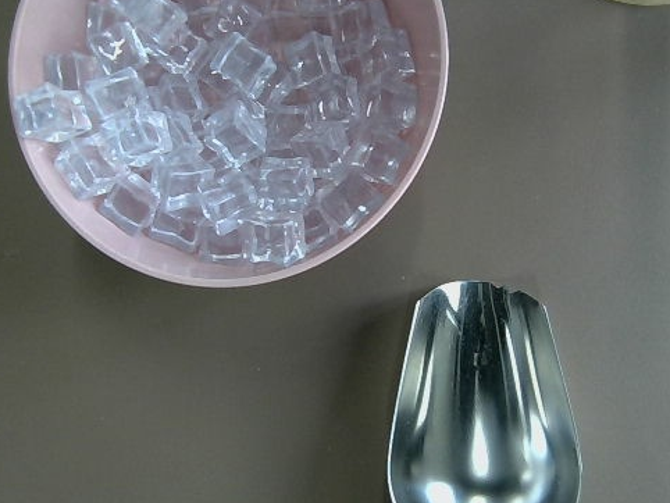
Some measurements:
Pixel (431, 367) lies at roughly 0.344 meters from the camera.
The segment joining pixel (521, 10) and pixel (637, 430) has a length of 0.249 meters.
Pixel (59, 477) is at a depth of 0.389 meters.
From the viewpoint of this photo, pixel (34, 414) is 0.393 meters away.
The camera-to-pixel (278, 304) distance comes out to 0.379 meters.
